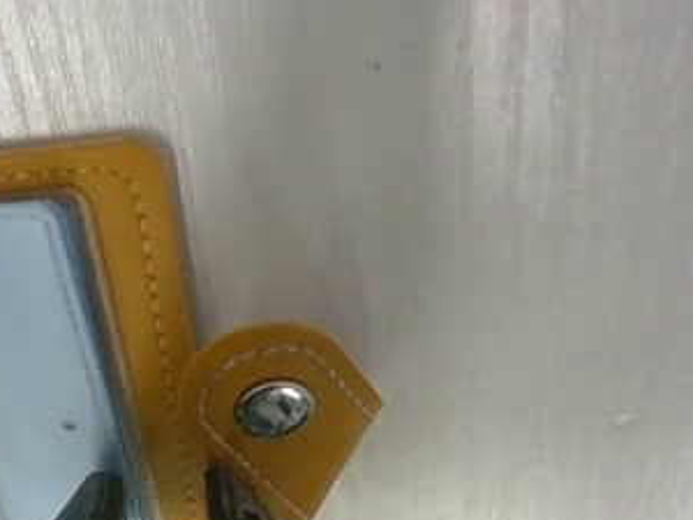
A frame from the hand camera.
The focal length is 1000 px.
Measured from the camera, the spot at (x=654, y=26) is 123 mm away.
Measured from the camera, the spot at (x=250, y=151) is 128 mm away.
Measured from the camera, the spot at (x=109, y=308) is 134 mm away.
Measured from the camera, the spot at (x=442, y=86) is 125 mm away.
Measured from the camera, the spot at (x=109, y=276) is 132 mm away.
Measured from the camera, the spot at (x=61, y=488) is 144 mm away.
